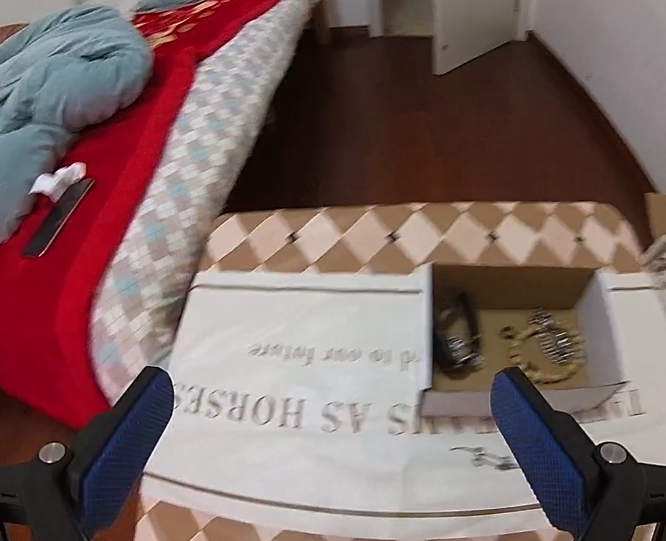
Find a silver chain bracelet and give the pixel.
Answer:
[552, 337]

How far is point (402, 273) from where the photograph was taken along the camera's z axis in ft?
1.42

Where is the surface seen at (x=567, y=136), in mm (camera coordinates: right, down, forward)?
(908, -508, 1264)

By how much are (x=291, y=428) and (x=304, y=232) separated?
0.791 feet

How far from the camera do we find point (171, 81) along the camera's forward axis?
27.83 inches

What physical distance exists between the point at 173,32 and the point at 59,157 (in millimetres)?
808

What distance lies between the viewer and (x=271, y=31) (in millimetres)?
973

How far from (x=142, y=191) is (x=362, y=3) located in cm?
194.6

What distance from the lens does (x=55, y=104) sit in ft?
1.89

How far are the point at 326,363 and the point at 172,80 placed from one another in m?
0.67

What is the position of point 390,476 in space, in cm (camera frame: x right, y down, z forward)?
(5.0, 17.8, 30.3)

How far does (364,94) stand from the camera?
1.55 metres

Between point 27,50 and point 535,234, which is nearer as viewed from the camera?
point 535,234

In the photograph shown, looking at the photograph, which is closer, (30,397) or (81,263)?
(81,263)

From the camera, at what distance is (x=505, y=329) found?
1.212 feet

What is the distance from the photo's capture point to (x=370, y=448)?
0.32 metres

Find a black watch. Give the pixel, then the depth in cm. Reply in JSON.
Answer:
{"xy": [456, 333], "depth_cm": 37.6}

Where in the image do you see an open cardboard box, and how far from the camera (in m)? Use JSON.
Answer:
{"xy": [606, 327], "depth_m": 0.293}

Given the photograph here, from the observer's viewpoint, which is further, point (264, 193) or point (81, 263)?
point (264, 193)

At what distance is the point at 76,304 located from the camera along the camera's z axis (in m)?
0.40
